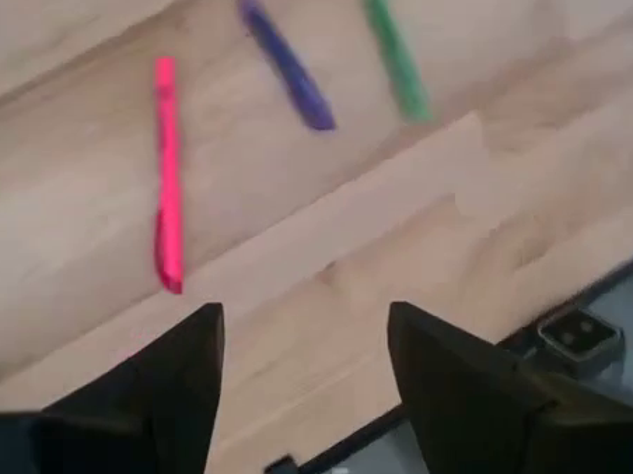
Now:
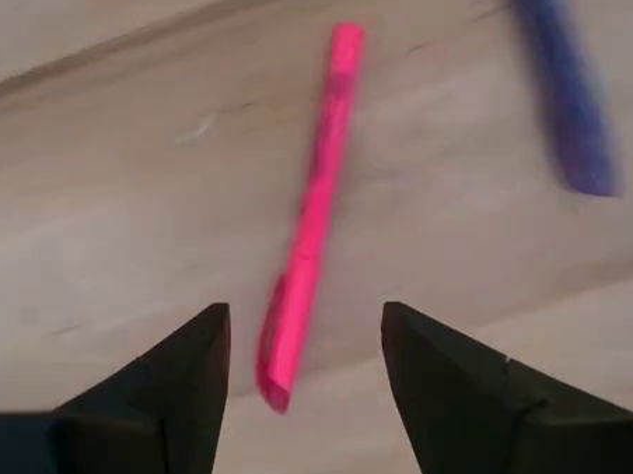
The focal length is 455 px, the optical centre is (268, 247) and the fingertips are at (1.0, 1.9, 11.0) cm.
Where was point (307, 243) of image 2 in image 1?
[169, 188]
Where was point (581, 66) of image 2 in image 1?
[297, 61]
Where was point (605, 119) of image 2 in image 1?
[319, 87]
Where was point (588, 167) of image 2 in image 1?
[315, 115]
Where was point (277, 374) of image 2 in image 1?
[170, 270]
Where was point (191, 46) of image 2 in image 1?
[72, 82]
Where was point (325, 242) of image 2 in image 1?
[180, 185]
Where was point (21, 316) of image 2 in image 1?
out of view
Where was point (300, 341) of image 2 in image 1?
[180, 248]
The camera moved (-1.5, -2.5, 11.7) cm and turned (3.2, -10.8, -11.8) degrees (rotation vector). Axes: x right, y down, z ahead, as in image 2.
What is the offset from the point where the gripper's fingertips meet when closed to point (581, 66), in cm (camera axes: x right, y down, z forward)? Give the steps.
Match in image 1: (297, 61)
Lens distortion: small
Without the rotation = (297, 61) rotated by (-3.2, 10.8, 11.8) degrees = (419, 102)
Shift in x = 419 - 581 = -162 px
Pixels from centre = 419 - 268 = 151 px
Depth = (focal length * move right - pixels from centre * move ahead) / shift = (455 * (-1.5) - 151 * 11.7) / (-162) = (-682.5 - 1766.7) / (-162) = -2449.2 / (-162) = 15.1 cm
Right of the camera ≈ 10.6 cm
Down from the camera ≈ -6.1 cm
Offset = (right, down, depth) - fingertips = (10.6, -6.1, 15.1) - (1.0, 1.9, 11.0) = (9.6, -8.0, 4.1) cm
Between the fingers? no
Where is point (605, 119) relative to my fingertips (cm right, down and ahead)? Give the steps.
Match in image 1: (319, 87)
Lens distortion: small
Without the rotation = (319, 87) rotated by (-3.2, 10.8, 11.8) degrees = (437, 131)
Shift in x = 437 - 605 = -168 px
Pixels from centre = 437 - 268 = 169 px
Depth = (focal length * move right - pixels from centre * move ahead) / shift = (455 * (-1.5) - 169 * 11.7) / (-168) = (-682.5 - 1977.3) / (-168) = -2659.8 / (-168) = 15.8 cm
Right of the camera ≈ 11.9 cm
Down from the camera ≈ -4.5 cm
Offset = (right, down, depth) - fingertips = (11.9, -4.5, 15.8) - (1.0, 1.9, 11.0) = (10.9, -6.4, 4.8) cm
Between the fingers? no
